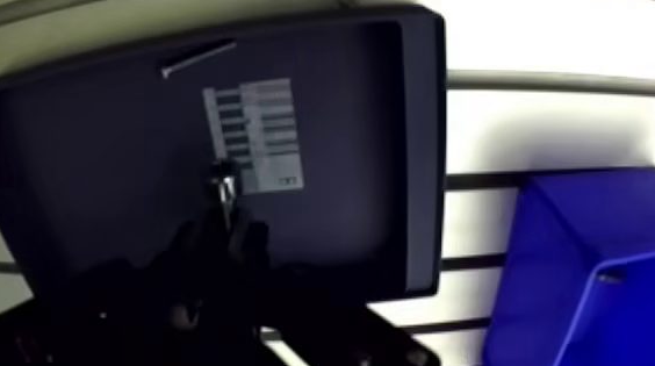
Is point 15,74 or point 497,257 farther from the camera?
point 497,257

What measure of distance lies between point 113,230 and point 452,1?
7.49 inches

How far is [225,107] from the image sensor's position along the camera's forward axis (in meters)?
0.177

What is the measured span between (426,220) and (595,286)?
0.508ft

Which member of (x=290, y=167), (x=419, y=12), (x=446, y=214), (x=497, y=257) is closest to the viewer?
(x=419, y=12)

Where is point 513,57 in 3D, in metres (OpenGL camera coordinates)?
(0.081, 0.054, -0.175)

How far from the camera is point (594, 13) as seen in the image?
0.164 m

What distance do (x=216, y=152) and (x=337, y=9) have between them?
0.079 meters

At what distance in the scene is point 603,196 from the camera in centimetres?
17.7

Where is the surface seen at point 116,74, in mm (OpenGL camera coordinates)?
(-88, 46, -168)

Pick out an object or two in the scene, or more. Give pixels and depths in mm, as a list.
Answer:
- open blue plastic bin (571, 292): 152 mm

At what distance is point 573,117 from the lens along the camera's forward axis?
0.189m

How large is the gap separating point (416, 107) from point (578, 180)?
10.3 cm

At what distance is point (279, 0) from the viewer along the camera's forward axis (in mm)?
162

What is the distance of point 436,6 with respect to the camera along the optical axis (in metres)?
0.164

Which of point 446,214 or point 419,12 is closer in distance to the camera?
point 419,12

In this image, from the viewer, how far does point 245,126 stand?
0.181 m

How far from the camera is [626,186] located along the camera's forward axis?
185 millimetres
